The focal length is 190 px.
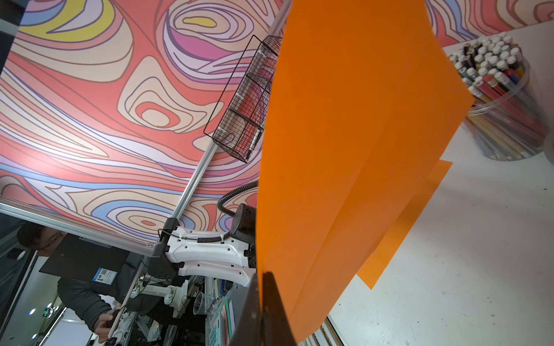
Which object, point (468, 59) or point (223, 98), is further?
point (223, 98)

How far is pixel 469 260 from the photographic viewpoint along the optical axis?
316 mm

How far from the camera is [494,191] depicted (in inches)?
12.84

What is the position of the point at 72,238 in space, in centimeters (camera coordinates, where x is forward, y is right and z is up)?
(74.6, -75.1, -23.8)

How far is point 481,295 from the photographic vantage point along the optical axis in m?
0.29

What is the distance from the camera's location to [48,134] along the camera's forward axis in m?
0.57

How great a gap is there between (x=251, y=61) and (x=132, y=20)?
1.180ft

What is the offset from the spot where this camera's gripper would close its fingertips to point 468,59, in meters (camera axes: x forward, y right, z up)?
(0.163, 0.268, 0.192)

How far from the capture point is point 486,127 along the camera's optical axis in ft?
0.97

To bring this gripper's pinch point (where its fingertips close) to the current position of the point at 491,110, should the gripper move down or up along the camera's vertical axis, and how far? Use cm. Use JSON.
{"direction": "up", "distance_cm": 13.1}

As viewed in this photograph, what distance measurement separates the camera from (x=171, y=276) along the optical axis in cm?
43.3

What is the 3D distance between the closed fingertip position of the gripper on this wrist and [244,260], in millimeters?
344

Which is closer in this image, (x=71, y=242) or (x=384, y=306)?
(x=384, y=306)

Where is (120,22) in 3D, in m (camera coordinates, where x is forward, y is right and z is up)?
(0.560, -0.427, 0.405)

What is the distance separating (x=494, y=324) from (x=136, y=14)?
0.99 meters

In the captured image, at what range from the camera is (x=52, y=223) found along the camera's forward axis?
2.061 ft

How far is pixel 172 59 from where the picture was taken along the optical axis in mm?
624

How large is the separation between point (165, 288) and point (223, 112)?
3.799 ft

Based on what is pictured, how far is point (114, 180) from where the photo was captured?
66.9 cm

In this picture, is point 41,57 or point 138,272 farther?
point 138,272

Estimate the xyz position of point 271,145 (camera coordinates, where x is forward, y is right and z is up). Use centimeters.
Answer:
(6.9, 0.1, 0.9)

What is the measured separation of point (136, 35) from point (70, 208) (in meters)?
0.57

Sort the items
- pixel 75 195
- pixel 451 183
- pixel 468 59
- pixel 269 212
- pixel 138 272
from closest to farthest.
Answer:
pixel 269 212, pixel 468 59, pixel 451 183, pixel 75 195, pixel 138 272

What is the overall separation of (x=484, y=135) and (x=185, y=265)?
0.61 m

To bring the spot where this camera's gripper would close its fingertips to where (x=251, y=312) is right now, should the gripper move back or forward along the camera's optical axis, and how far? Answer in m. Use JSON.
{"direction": "back", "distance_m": 0.027}

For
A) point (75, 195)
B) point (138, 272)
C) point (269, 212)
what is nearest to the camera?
point (269, 212)

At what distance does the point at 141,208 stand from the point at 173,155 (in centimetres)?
22.2
